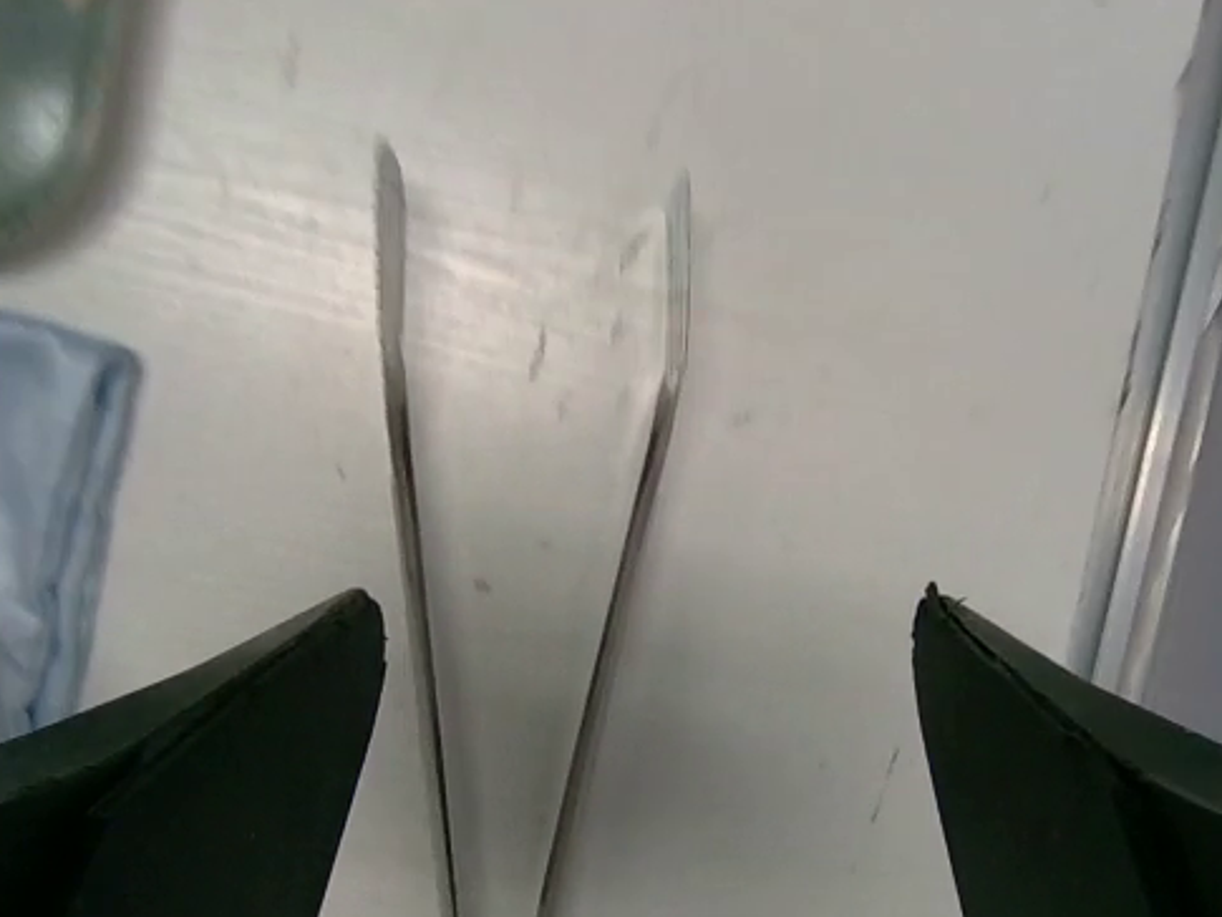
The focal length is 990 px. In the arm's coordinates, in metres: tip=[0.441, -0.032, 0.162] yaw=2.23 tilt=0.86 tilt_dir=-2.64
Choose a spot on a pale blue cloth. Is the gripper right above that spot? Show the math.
Pale blue cloth: pixel (8, 409)
Spot straight below the gripper: (578, 543)
Offset right in the image ≈ -0.149 m
Offset up in the image ≈ 0.037 m
Image right, in the arm's axes = (cos(yaw), sin(yaw)) = (cos(2.23), sin(2.23)) = (-0.612, 0.790)
Image up, in the arm's axes = (-sin(yaw), cos(yaw)) = (-0.790, -0.612)
Move = offset right * image right + offset up * image up = -0.149 * (-0.612, 0.790) + 0.037 * (-0.790, -0.612) = (0.062, -0.140) m
Target = tip + move = (0.441, -0.032) + (0.062, -0.140) = (0.503, -0.172) m
Length of the move = sqrt(0.062^2 + (-0.140)^2) = 0.153 m
Lined up (within 0.02 m)? 0.153 >= 0.02, so no
